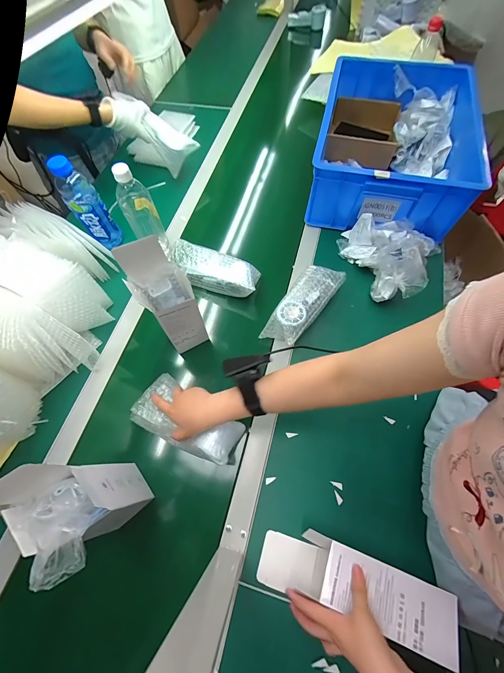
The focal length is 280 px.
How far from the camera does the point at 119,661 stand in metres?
0.565

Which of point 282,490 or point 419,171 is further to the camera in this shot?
point 419,171

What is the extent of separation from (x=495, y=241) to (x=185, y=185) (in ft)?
4.211

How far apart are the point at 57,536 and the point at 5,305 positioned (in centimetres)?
40.7

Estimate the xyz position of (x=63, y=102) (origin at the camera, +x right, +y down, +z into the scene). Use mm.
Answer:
(-409, -507, 607)

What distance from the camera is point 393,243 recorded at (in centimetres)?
59.1

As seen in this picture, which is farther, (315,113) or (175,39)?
(175,39)

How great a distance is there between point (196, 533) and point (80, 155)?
1.103 m

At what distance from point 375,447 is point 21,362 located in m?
0.645

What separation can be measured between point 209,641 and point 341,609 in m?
0.316

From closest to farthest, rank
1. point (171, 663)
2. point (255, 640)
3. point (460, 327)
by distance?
point (460, 327), point (255, 640), point (171, 663)

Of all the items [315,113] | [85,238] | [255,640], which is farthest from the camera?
[315,113]

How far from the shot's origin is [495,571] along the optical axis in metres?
0.231

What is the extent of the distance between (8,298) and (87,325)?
0.136m

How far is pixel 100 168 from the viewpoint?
2.745 feet

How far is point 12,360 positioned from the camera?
0.480 metres

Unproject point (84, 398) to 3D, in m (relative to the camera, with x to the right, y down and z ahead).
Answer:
(-0.340, 0.126, 0.568)

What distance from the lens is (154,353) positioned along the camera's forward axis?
812 mm

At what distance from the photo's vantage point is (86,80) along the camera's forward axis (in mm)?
738

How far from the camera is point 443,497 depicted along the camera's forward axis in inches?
13.27

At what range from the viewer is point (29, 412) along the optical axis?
0.509m

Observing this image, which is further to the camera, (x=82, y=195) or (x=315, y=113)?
(x=315, y=113)

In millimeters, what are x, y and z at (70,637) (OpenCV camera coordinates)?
(-359, 594, 554)
